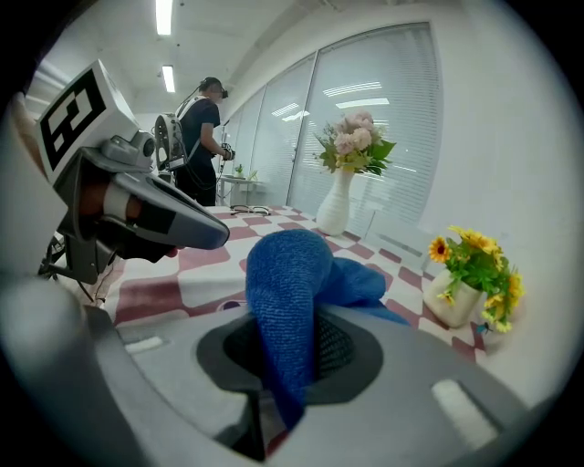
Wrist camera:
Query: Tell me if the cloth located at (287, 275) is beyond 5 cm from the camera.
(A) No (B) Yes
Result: (B) Yes
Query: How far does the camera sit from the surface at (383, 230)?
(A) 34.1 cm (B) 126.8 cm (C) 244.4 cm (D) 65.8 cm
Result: (D) 65.8 cm
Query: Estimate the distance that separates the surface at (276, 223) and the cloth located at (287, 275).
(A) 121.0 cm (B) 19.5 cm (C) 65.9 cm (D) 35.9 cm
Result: (D) 35.9 cm
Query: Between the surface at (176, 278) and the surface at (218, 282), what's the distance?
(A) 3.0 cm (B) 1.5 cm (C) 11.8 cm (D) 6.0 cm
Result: (D) 6.0 cm
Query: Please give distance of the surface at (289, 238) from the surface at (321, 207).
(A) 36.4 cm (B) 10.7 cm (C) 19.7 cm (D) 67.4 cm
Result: (A) 36.4 cm
